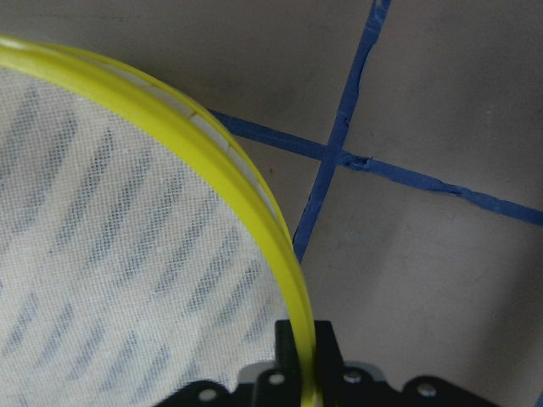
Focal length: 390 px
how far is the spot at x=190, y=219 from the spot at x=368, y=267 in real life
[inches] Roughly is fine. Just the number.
6
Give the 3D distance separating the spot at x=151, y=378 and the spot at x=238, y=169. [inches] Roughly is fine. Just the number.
4
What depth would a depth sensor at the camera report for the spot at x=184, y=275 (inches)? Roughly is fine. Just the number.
7
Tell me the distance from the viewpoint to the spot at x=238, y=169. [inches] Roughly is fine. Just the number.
5
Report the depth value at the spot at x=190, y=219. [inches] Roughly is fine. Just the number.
6
